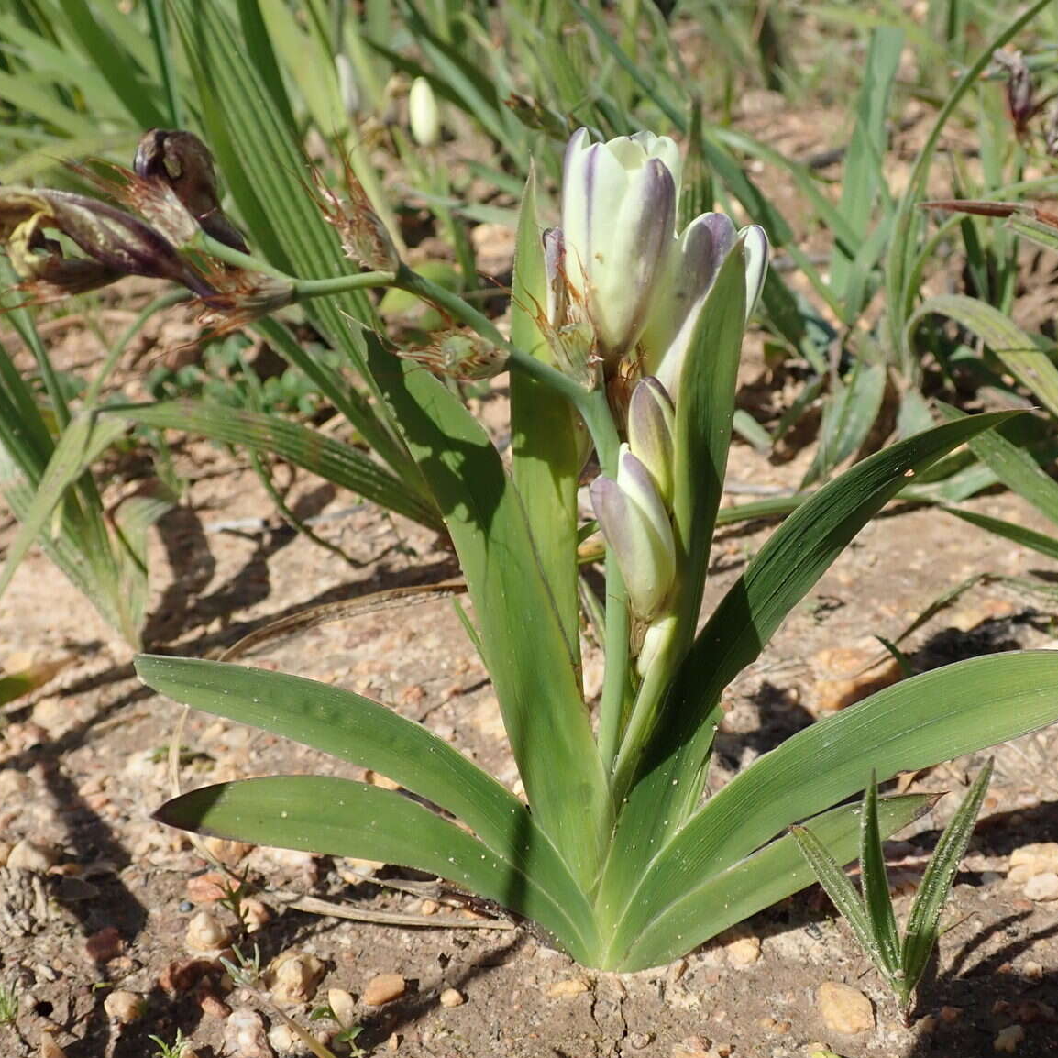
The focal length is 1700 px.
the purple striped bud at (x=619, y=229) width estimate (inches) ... 0.6
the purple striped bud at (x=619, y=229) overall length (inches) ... 1.2
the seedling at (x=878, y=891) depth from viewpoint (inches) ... 10.4
